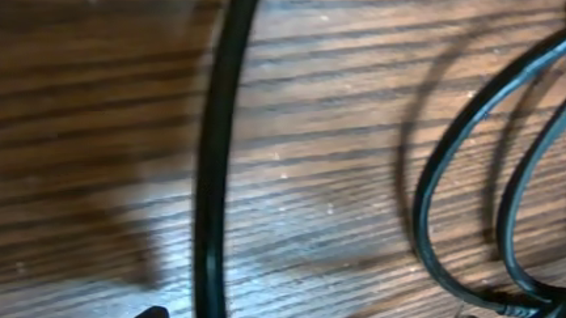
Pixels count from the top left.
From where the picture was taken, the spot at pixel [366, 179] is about 0.111 m away.
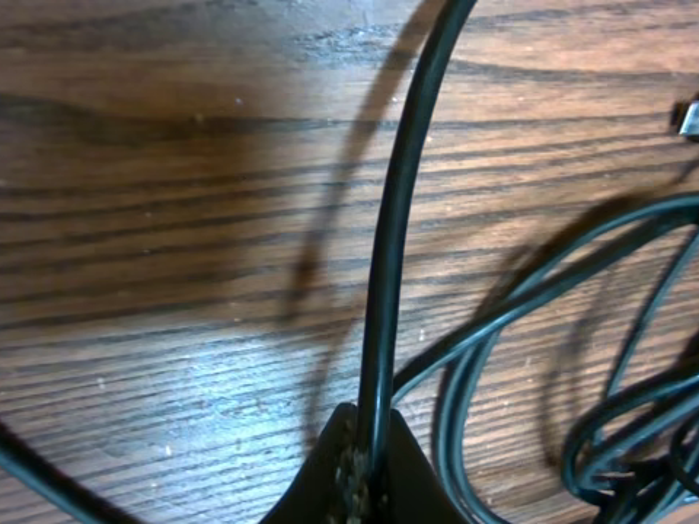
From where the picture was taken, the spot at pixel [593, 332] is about 0.132 m away.
